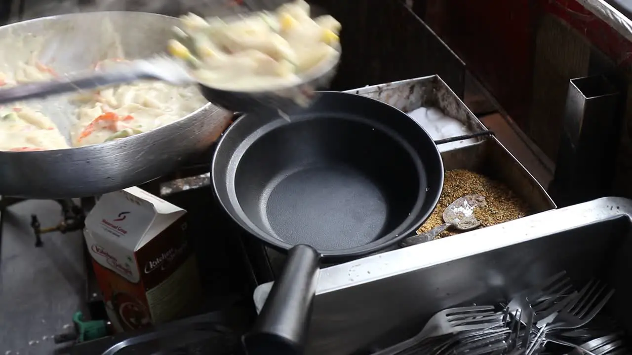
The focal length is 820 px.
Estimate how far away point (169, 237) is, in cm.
79.8
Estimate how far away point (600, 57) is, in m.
0.80
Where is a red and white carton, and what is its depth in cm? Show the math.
Position in the image: (142, 259)
Opposite edges: (119, 191), (162, 322)
Apparent span = √((162 - 119)² + (322 - 191)²) = 138 px
Physical span ≈ 13.6 cm
Depth = focal length × physical span / apparent span = 820 × 13.6 / 138 = 80.8 cm
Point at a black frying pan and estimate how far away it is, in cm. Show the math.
Position in the image: (323, 195)
Opposite edges: (245, 345), (391, 107)
Apparent span = √((391 - 245)² + (345 - 107)²) = 279 px
Physical span ≈ 26.8 cm
Depth = focal length × physical span / apparent span = 820 × 26.8 / 279 = 78.8 cm
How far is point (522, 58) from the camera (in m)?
0.99
